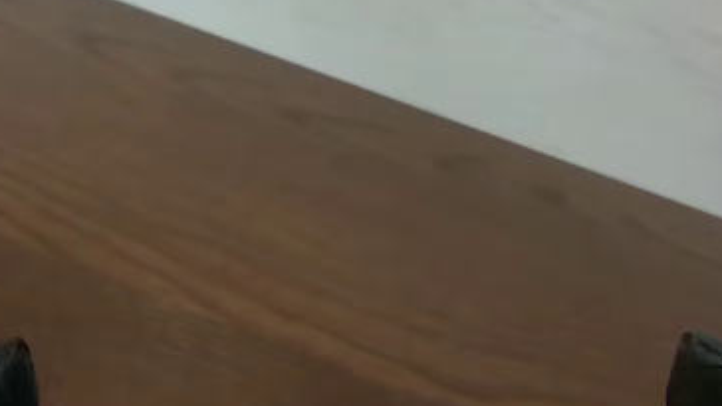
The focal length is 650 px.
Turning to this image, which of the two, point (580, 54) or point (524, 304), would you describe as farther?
point (580, 54)

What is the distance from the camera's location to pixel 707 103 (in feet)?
1.85

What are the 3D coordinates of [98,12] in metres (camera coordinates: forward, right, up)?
(0.592, -0.249, 0.181)

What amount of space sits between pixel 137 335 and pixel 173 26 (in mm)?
395

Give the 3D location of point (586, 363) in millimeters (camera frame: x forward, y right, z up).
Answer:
(389, 132, -94)

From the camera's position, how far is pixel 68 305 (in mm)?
312

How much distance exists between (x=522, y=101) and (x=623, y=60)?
0.307ft

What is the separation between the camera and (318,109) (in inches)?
21.90

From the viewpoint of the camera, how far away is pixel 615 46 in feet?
1.82

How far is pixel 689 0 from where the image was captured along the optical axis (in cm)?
52.7

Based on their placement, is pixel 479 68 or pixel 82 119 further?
pixel 479 68

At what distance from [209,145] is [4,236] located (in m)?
0.16

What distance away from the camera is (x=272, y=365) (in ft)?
1.05

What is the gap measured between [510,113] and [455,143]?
2.68 inches

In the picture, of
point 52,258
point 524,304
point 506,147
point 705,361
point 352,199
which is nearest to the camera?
point 705,361

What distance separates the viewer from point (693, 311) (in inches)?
18.38

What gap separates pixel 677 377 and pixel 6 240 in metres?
0.33

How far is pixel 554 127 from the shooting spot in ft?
1.98

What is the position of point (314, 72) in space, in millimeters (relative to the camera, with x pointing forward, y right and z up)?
(622, -46, 129)

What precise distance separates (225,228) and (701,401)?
330 millimetres

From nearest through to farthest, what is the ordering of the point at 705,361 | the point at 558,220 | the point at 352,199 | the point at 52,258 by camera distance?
the point at 705,361, the point at 52,258, the point at 352,199, the point at 558,220

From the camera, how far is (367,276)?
396 mm

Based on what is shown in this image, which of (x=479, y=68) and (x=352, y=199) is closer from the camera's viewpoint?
(x=352, y=199)
